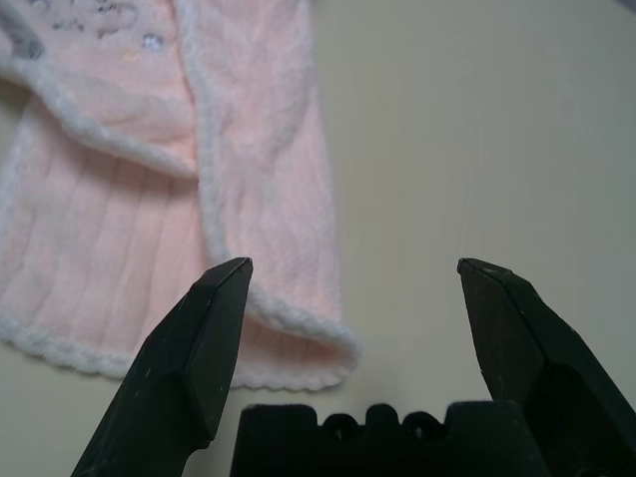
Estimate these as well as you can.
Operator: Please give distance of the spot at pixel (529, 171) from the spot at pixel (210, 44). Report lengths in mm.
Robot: Just about 296 mm.
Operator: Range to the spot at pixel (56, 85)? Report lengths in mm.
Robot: Roughly 182 mm from the viewpoint.
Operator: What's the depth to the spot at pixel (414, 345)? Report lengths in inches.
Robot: 9.0 in or so.
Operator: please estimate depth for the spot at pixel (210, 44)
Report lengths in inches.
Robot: I'd estimate 9.3 in.
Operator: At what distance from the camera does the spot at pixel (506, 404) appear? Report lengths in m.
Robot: 0.066 m.
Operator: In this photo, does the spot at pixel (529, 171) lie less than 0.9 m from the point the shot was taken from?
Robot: Yes.
